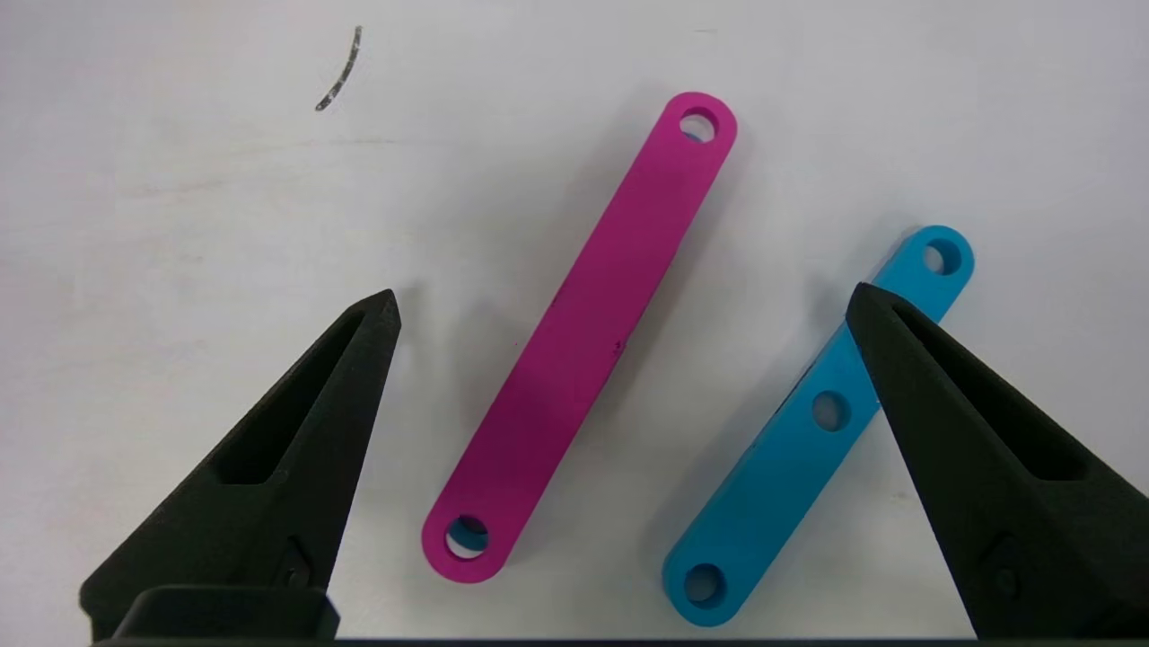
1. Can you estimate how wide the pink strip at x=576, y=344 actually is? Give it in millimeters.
20 millimeters
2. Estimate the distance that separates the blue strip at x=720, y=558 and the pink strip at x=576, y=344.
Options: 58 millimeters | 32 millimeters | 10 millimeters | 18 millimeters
58 millimeters
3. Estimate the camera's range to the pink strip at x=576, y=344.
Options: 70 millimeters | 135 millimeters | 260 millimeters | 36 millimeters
135 millimeters
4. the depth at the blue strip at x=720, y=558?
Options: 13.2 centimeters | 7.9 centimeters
13.2 centimeters
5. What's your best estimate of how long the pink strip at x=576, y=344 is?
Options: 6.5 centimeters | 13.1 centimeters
13.1 centimeters
